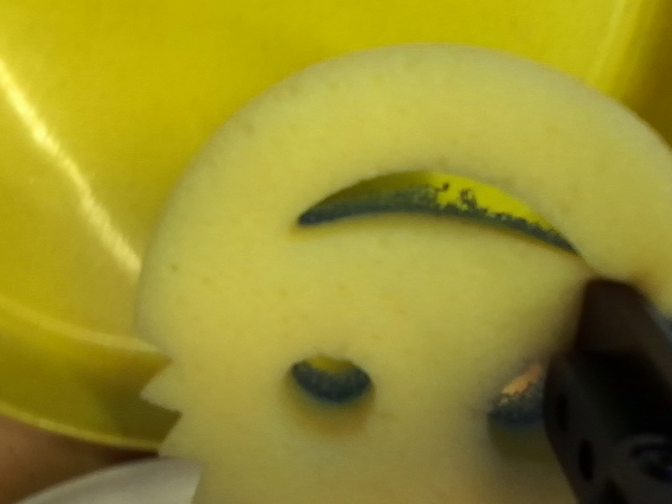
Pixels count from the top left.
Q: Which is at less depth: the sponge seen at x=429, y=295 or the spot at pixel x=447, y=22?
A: the sponge seen at x=429, y=295
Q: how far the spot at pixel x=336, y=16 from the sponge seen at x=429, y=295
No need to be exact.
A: 10 centimetres
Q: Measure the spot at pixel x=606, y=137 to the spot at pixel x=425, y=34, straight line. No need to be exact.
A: 10 centimetres
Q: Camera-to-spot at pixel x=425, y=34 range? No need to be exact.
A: 23 centimetres
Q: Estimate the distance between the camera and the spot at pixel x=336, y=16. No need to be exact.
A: 23 centimetres
